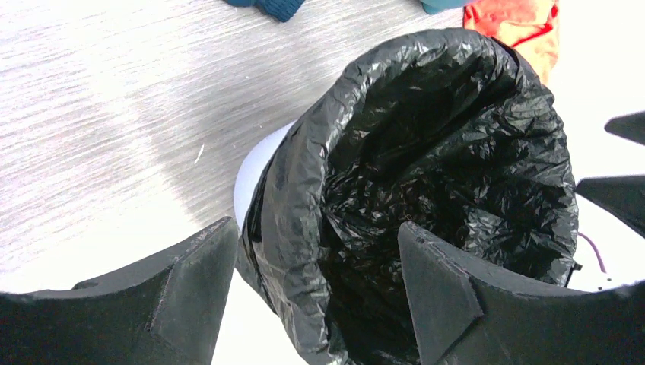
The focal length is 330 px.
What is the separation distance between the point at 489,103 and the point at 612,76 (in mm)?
537

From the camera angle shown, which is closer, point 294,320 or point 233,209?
point 294,320

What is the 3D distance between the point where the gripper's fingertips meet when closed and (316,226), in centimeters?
1.5

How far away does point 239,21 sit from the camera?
40.5 centimetres

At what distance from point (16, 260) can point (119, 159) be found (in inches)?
5.28

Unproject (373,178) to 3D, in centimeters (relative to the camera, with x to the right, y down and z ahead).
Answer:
(6.7, -0.8, 42.7)

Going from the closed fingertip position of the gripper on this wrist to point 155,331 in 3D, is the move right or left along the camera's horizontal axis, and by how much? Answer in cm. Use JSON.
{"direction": "left", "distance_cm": 3.6}

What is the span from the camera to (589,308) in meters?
0.045

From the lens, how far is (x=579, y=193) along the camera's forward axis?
23.2 centimetres

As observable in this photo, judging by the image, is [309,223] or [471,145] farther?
[471,145]

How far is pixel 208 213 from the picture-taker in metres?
0.399

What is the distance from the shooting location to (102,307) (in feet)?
0.188

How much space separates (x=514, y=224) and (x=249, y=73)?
0.344 metres

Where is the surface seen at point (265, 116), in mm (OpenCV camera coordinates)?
(-74, -88, 426)

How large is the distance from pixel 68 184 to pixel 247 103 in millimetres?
212

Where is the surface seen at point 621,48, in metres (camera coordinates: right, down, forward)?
(0.531, -0.242, 0.577)

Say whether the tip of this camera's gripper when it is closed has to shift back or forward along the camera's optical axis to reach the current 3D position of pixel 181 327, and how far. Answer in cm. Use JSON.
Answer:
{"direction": "back", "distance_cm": 6.0}

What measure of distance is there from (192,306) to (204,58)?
36.1 centimetres

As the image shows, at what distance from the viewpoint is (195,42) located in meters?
0.384

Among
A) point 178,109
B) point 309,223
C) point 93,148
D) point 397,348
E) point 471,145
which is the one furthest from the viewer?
point 178,109

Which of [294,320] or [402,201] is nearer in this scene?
[294,320]

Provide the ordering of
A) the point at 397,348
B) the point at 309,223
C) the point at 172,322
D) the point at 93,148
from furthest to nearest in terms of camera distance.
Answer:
1. the point at 93,148
2. the point at 397,348
3. the point at 309,223
4. the point at 172,322

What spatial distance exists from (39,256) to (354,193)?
344 mm

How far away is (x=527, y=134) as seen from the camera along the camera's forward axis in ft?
0.912

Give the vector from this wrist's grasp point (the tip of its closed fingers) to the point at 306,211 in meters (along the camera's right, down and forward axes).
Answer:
(-0.006, -0.005, 0.014)

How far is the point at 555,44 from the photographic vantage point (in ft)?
1.909

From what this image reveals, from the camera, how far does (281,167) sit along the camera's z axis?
0.182 meters
